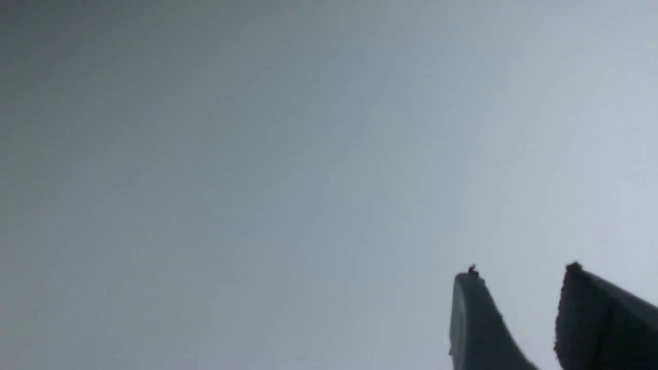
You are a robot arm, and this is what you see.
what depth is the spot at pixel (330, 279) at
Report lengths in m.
0.457 metres
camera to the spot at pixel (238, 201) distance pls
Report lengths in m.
0.462 metres
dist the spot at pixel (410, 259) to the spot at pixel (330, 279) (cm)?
8.1 centimetres
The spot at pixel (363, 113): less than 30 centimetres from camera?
Nope
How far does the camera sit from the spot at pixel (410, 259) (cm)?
45.6 centimetres
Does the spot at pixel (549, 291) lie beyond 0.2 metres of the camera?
Yep
